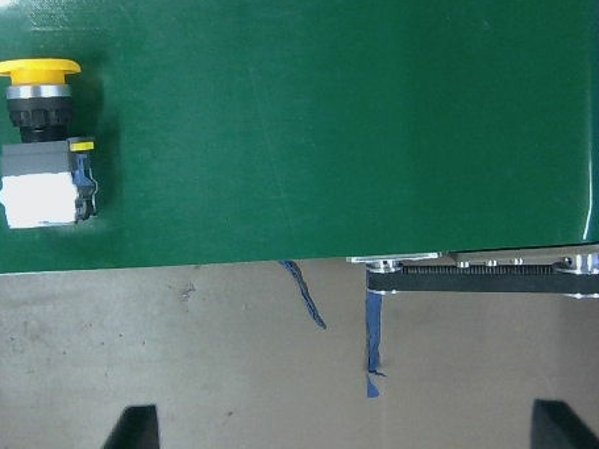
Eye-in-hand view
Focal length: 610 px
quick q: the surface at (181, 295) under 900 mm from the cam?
yes
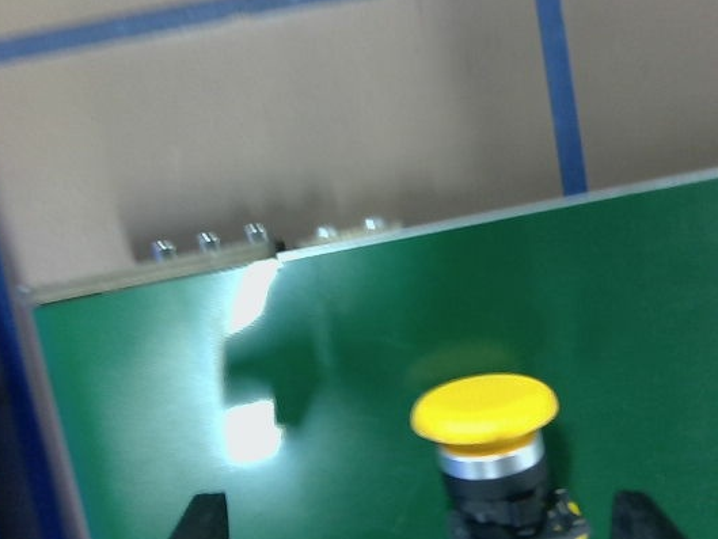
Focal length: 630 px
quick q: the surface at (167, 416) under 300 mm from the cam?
yes
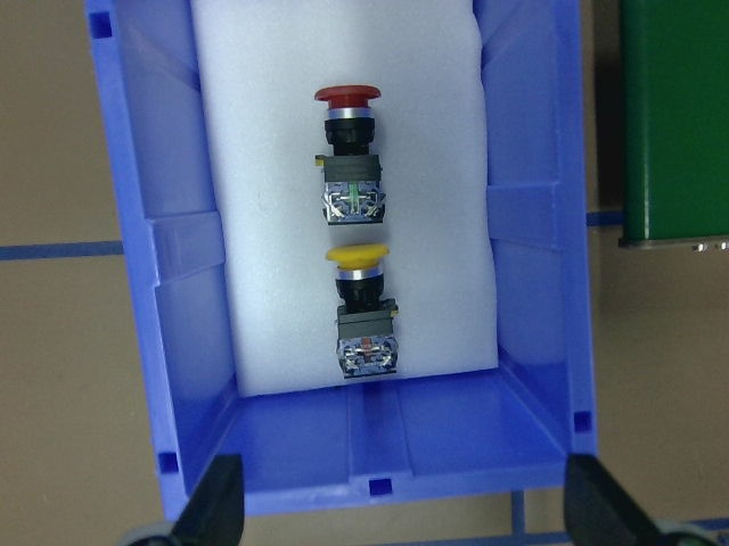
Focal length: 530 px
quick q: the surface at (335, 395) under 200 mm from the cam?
no
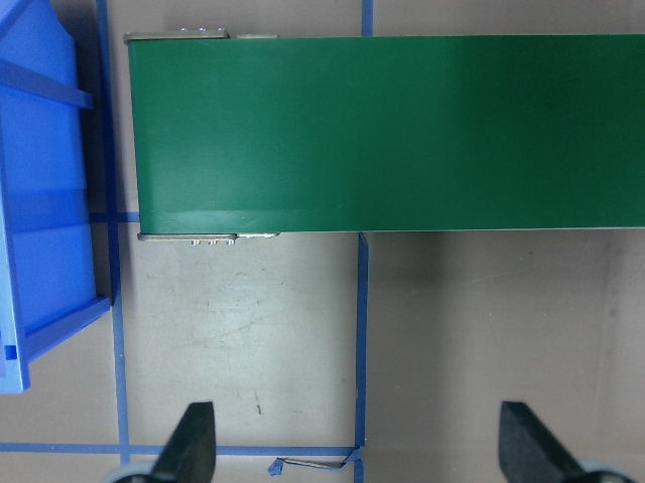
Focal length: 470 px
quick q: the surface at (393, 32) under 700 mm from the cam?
yes
